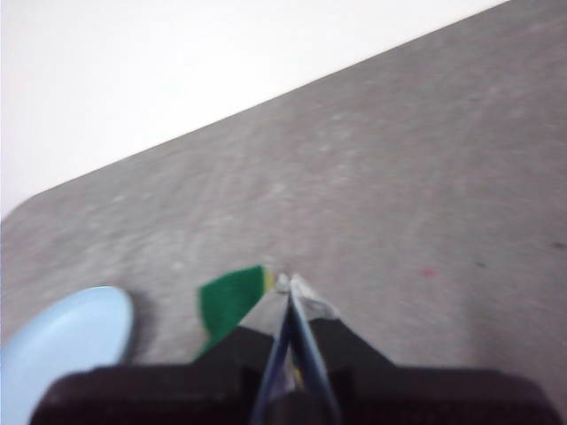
what sideways move puts the gripper in line with the cloth seen at <229, 301> (mm)? Just the number. Positive means right.
-51
what sideways move puts the gripper in line with the plate seen at <62, 341> (mm)? Just the number. Positive means right.
-250
In this picture, how far from the camera is the cloth seen at <229, 301> (mm)? Just the number.
337
